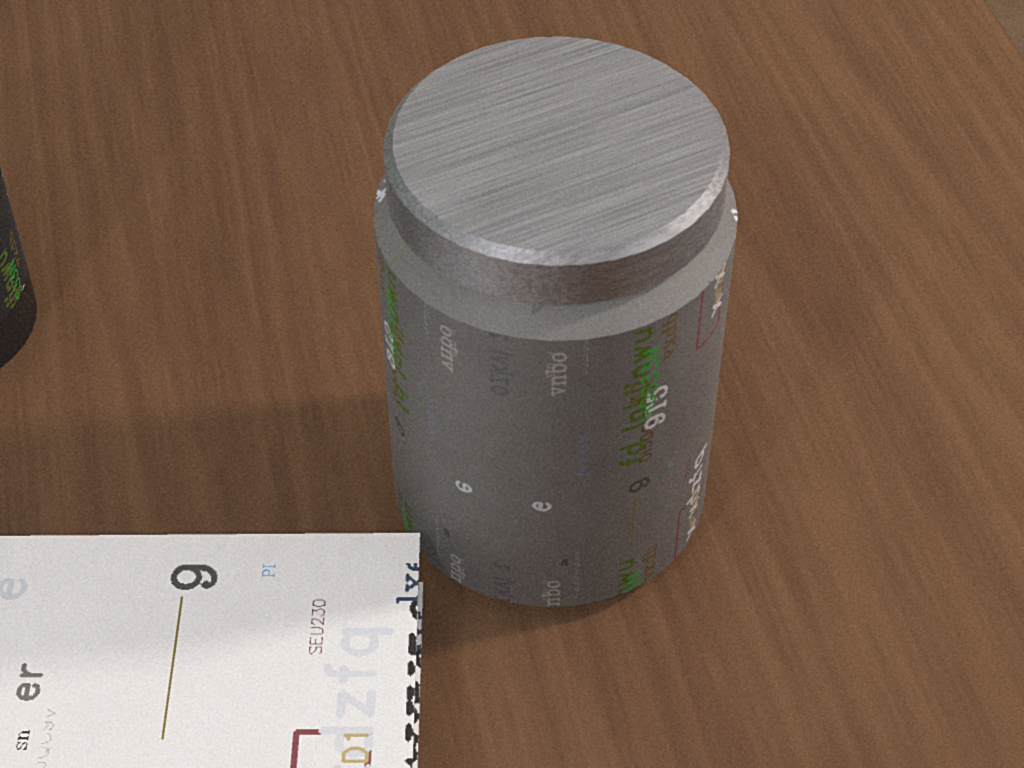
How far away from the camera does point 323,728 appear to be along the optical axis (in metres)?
0.400

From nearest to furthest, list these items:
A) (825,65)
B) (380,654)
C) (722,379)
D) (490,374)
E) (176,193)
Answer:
(490,374) → (380,654) → (722,379) → (176,193) → (825,65)

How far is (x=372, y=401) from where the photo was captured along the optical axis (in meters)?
0.492

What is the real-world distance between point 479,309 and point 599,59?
66 mm

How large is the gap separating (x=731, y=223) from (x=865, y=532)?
10.8cm

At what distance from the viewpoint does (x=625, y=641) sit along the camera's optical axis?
0.440 meters

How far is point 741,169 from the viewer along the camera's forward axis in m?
0.554

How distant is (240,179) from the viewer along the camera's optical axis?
0.551 meters

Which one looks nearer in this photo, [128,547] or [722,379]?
[128,547]

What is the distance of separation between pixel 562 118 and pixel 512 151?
0.049 feet

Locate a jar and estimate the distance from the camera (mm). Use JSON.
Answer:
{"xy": [553, 314], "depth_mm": 371}

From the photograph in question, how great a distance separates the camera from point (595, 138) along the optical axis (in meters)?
0.382

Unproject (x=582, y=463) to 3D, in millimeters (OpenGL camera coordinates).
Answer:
(15, -17, -401)

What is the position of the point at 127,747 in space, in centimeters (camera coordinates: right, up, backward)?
(-8.3, -7.8, -39.7)

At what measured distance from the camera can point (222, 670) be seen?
0.410m

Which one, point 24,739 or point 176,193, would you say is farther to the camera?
point 176,193

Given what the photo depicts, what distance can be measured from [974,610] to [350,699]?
0.504ft

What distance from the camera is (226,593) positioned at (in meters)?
0.424
